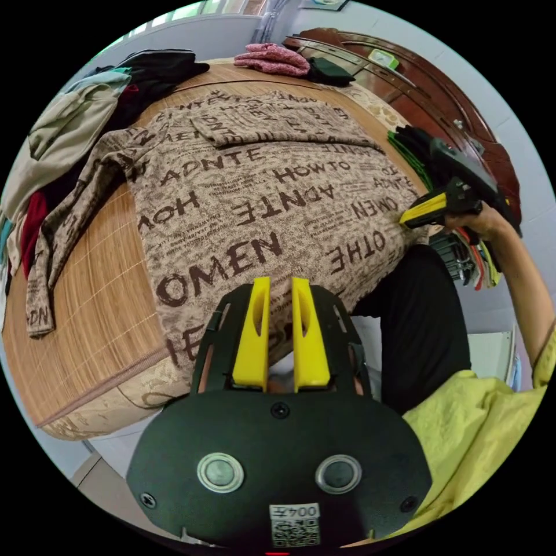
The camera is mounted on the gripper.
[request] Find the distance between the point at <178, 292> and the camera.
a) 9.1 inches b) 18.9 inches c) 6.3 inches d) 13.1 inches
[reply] a
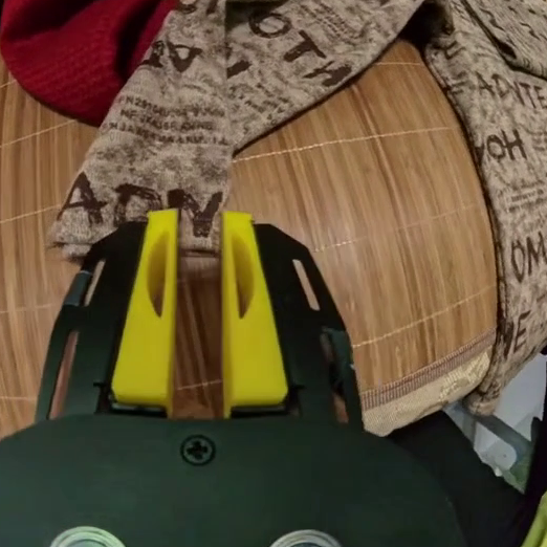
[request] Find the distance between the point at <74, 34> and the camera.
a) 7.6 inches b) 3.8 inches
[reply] a
